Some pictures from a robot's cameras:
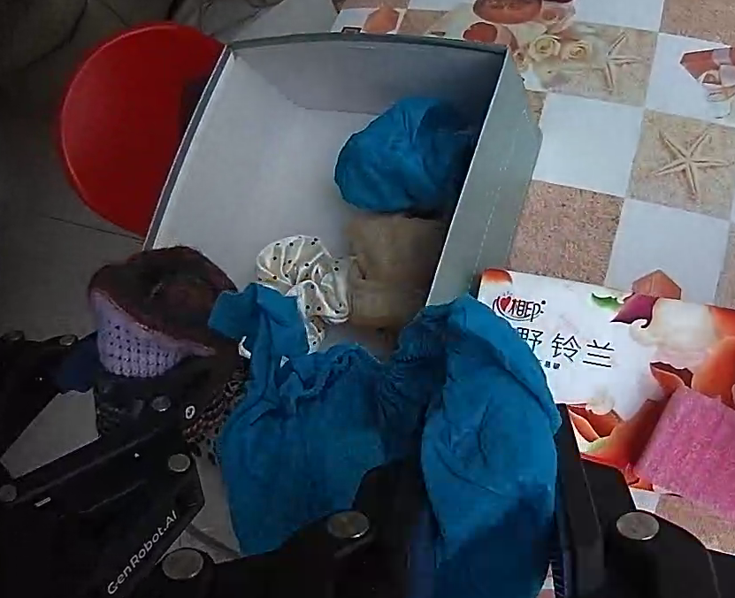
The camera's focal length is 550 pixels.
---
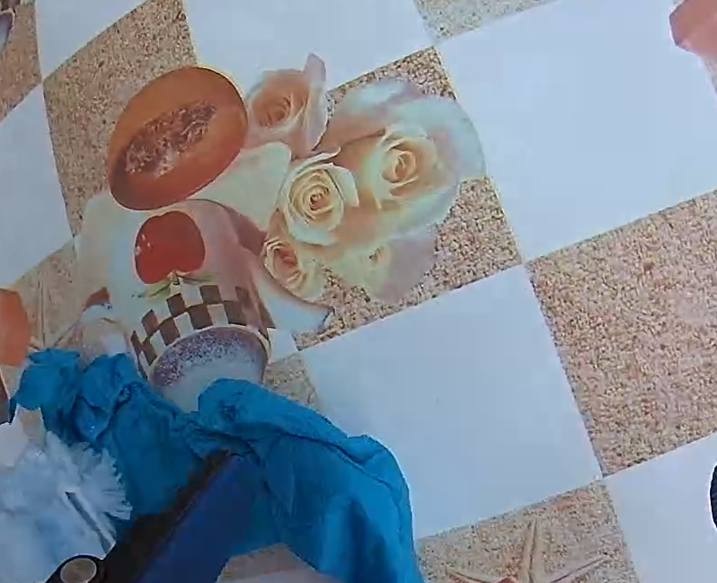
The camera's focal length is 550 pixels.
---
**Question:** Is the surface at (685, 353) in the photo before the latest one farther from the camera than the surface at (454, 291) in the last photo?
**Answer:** Yep.

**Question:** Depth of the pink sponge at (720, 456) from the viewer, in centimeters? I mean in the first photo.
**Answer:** 18.0

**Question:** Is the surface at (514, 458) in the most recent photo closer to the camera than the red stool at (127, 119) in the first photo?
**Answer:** Yep.

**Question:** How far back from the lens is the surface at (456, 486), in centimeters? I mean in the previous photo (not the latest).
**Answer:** 9.2

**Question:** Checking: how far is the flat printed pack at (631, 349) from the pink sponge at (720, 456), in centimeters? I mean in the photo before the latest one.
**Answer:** 6.4

